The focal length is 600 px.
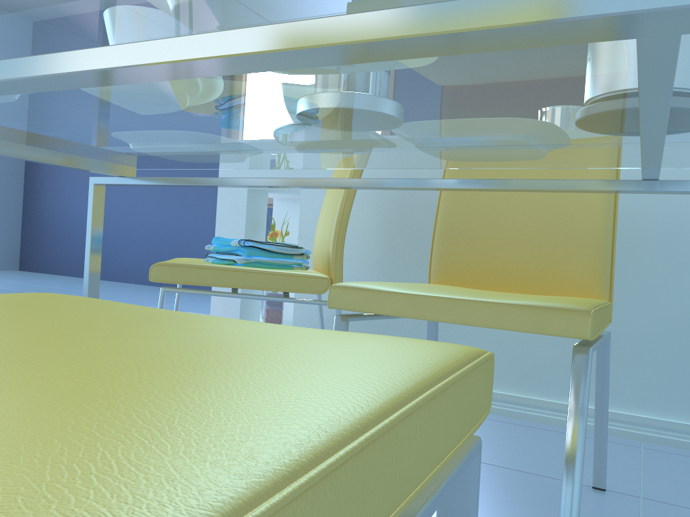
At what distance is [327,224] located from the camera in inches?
60.7

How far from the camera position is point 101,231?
51.3 inches

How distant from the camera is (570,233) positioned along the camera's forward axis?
113cm

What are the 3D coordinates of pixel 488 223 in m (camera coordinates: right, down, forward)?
(0.29, -0.07, 1.22)

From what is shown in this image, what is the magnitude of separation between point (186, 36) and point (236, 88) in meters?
0.21

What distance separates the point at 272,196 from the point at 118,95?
1.72 metres

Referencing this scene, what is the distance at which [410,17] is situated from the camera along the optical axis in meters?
0.29

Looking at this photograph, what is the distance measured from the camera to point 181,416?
0.19 m

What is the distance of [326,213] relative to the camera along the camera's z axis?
159 cm

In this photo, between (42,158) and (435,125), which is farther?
(42,158)

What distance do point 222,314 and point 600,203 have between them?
1.38 m

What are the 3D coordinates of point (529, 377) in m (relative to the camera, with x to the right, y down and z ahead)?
(0.50, 0.33, 1.63)

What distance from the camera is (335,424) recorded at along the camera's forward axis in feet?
0.64

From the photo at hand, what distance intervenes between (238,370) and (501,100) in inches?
15.5

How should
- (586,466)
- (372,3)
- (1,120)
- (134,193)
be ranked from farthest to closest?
(134,193) > (586,466) > (1,120) > (372,3)

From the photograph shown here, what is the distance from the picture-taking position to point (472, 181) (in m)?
0.91

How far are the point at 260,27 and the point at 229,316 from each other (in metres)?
1.83

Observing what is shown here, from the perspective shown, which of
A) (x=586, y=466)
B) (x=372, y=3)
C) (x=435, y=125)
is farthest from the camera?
(x=586, y=466)

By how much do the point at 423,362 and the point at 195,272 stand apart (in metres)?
1.04

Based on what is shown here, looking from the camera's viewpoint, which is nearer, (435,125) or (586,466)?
(435,125)

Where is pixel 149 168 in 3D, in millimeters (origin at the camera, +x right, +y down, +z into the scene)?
(-418, -192, 1276)

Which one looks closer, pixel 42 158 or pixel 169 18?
pixel 169 18

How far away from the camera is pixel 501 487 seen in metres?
1.14
